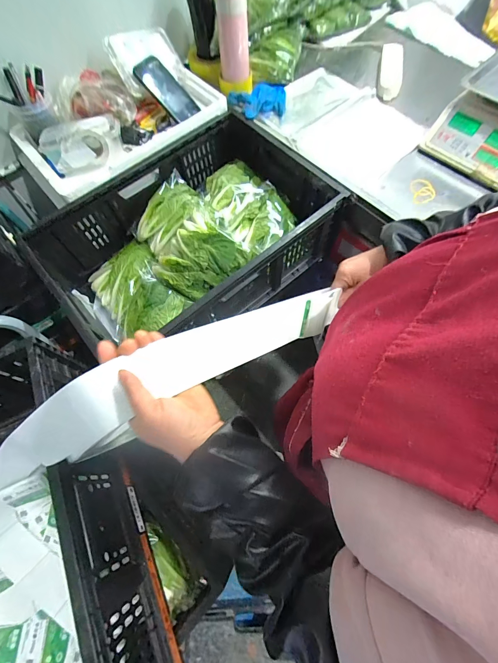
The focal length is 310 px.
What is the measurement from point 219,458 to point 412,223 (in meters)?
0.41

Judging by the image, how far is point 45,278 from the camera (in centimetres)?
59.6

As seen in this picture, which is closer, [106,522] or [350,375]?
[350,375]

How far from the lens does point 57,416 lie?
33.0cm

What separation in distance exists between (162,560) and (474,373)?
0.63m

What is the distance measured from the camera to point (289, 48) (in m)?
0.80

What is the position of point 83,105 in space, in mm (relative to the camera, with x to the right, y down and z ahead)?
(-368, -506, 690)

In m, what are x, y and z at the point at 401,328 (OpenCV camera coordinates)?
(0.125, -0.003, 0.253)

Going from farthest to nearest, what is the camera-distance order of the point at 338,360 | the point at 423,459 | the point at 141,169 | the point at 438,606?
the point at 141,169 > the point at 338,360 > the point at 423,459 > the point at 438,606

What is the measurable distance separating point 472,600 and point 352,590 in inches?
4.34

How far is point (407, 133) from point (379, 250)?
503 mm

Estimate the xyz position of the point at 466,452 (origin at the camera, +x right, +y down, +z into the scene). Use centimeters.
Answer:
(11.1, 6.2, 15.8)

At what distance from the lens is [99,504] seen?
19.46 inches

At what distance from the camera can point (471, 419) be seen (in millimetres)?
166

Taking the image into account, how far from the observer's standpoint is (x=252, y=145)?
0.77 meters

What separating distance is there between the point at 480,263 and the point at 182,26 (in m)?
0.98

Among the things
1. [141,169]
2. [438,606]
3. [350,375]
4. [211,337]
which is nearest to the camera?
[438,606]

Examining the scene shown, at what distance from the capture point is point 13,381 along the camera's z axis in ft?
1.81

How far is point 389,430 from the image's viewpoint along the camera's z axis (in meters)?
0.20

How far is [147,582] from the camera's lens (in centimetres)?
50.0

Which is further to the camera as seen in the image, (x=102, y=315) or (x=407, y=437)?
(x=102, y=315)

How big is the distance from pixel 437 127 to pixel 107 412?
84.3 cm

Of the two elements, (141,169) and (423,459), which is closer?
(423,459)
